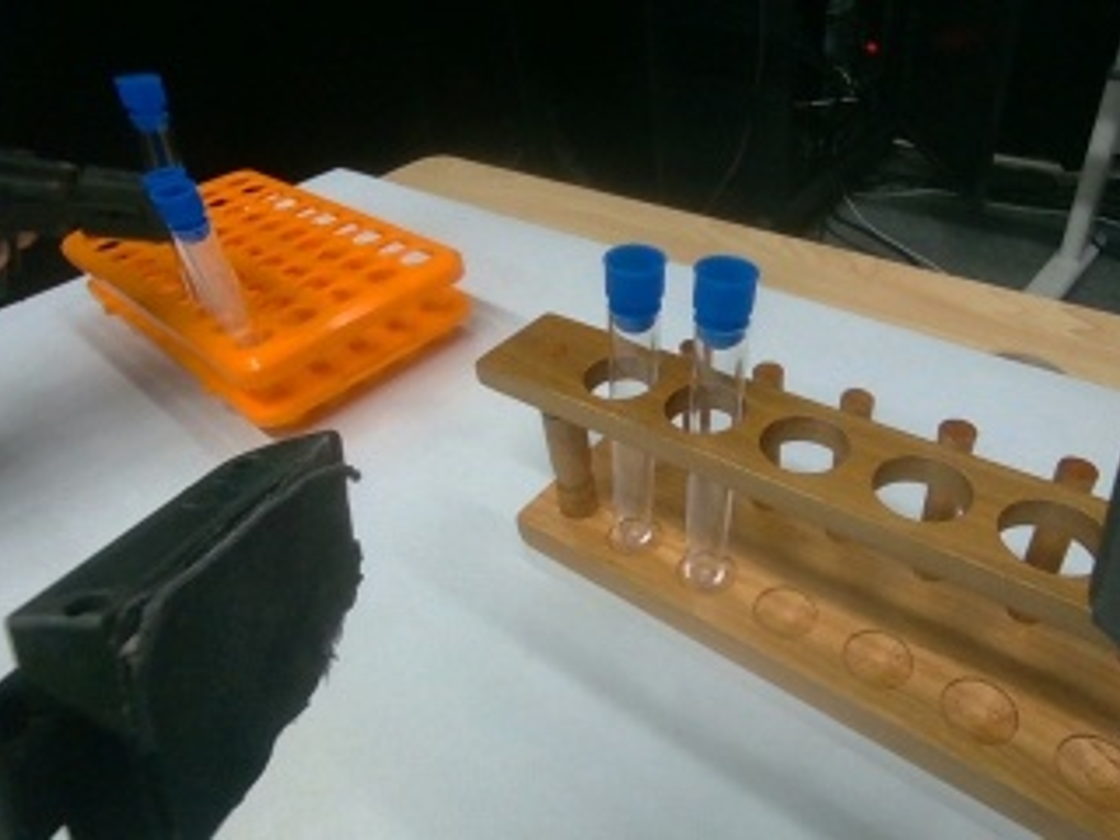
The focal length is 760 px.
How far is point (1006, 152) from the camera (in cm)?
203.4
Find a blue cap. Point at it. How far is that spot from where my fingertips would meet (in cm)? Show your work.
Where the fingertips would meet: pixel (702, 463), depth ≈ 11.2 cm
Blue cap: pixel (631, 260), depth ≈ 19.6 cm
Forward = object depth − fingertip depth = 19.6 − 11.2 = 8.4 cm
Right of the fingertips ≈ -1.2 cm
Down from the fingertips ≈ -4.7 cm
Total distance = √(forward² + right² + down²) = √(8.4² + (-1.2)² + (-4.7)²) = 9.7 cm
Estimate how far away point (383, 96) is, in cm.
139.8
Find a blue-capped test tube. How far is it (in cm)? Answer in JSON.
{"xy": [722, 271], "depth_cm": 18.8}
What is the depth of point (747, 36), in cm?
143.2
